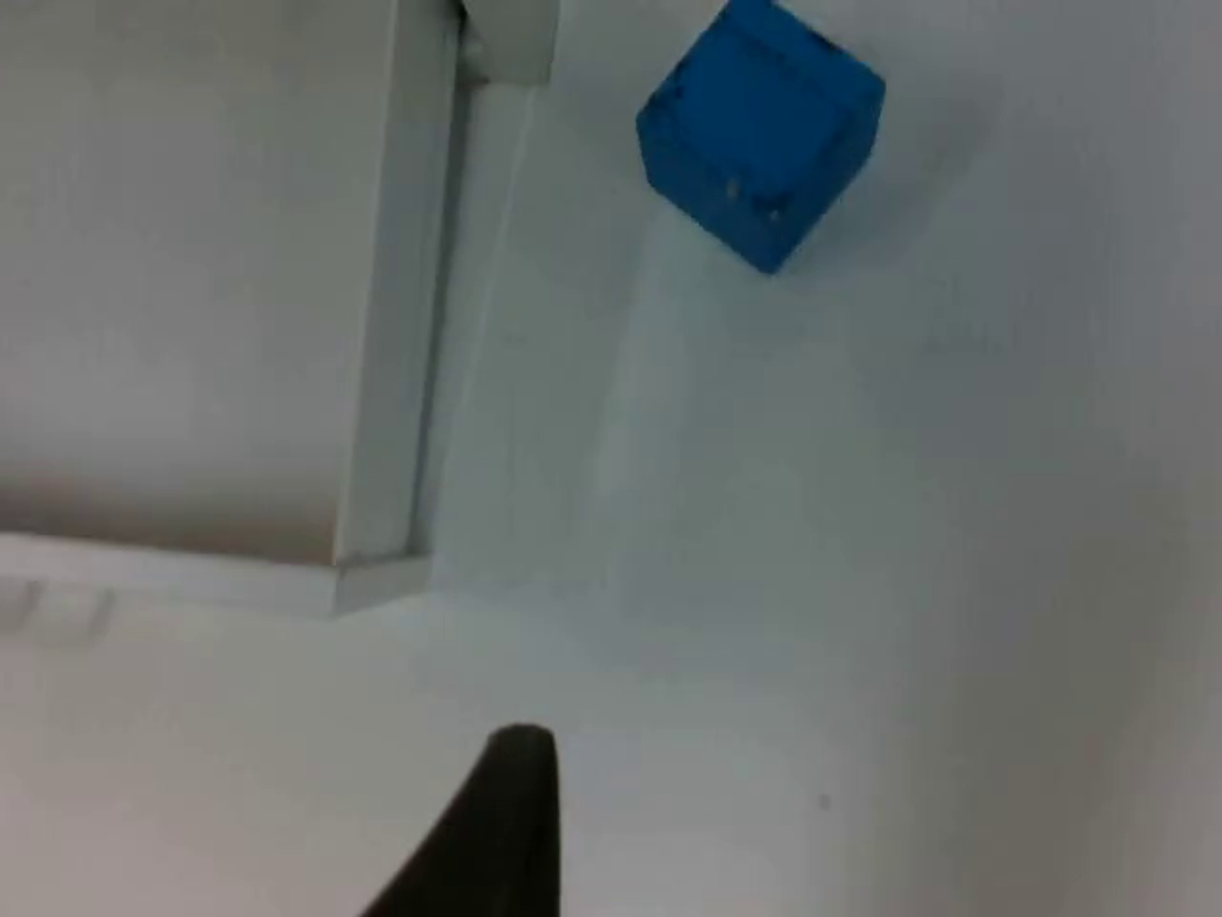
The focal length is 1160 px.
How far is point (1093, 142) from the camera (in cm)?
34.6
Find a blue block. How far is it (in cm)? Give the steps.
Pixel: (758, 132)
Edges: (691, 216), (827, 39)
Span in the image = √((827 − 691)² + (216 − 39)²) = 223 px
True span ≈ 6.3 cm
Distance = focal length × true span ÷ span in the image = 1160 × 6.3 ÷ 223 = 32.8 cm
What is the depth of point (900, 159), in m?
0.352
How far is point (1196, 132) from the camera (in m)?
0.342
